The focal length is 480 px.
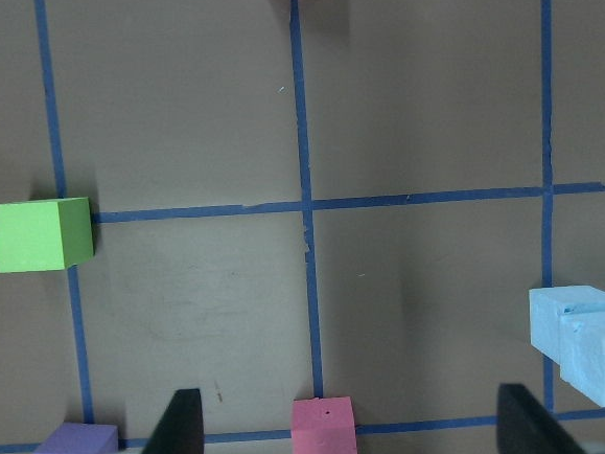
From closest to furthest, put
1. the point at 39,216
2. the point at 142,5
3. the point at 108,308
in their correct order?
1. the point at 39,216
2. the point at 142,5
3. the point at 108,308

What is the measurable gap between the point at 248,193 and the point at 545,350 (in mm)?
327

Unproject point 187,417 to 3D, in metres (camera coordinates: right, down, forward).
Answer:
(-0.031, 0.051, 0.130)

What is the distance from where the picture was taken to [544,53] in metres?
0.464

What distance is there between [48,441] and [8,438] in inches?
2.97

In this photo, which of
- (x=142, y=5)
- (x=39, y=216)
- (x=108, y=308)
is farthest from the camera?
(x=108, y=308)

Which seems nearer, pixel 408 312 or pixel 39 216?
pixel 39 216

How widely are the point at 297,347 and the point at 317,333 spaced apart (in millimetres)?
25

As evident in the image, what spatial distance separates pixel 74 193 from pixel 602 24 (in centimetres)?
54.0

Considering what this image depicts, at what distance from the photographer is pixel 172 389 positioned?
1.651ft

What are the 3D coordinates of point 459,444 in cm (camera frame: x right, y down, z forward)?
(16.5, 22.8, 50.9)

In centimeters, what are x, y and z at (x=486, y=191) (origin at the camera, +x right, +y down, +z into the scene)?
(18.3, -3.5, 48.0)

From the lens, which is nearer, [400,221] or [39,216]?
[39,216]

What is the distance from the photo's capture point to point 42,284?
0.491m

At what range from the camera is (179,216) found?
1.585ft

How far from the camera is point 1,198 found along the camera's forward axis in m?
0.482

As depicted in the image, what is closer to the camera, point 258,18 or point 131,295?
point 258,18

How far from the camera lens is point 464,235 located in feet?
1.589

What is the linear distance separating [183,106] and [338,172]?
0.164 metres

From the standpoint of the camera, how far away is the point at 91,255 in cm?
48.0

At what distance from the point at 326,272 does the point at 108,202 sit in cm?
22.8

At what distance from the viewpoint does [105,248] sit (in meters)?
0.487

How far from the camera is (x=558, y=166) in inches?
18.76
